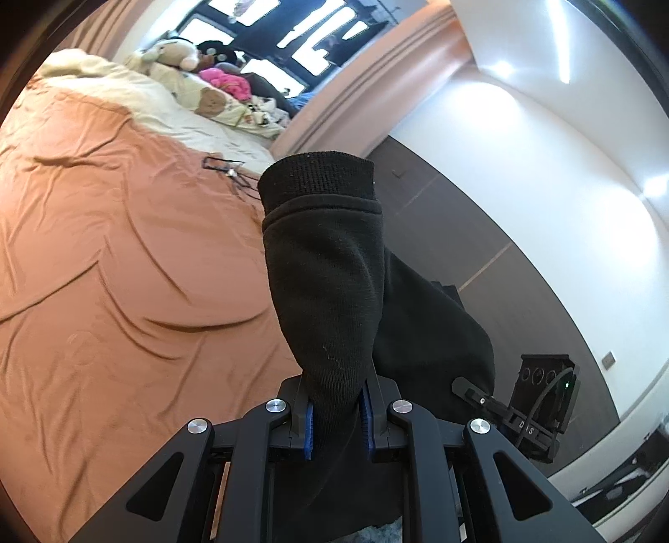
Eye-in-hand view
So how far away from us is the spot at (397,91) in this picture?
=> 1.44 m
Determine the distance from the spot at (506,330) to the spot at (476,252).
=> 0.49 m
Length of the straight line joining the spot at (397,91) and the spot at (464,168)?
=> 0.77 m
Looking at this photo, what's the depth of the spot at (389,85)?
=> 1.38 m
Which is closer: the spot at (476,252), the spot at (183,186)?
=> the spot at (183,186)
